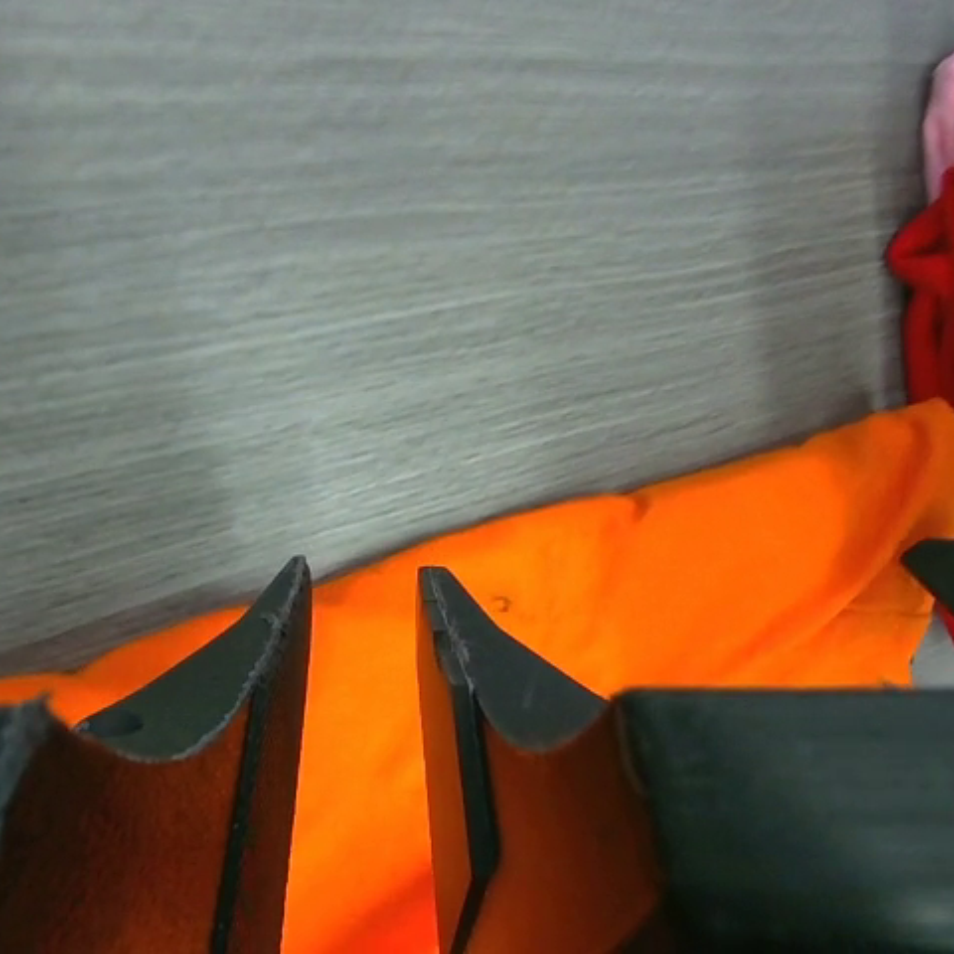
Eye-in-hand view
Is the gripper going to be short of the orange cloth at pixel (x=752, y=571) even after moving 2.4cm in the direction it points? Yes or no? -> Yes
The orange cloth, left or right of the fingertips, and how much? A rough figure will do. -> Right by 13cm
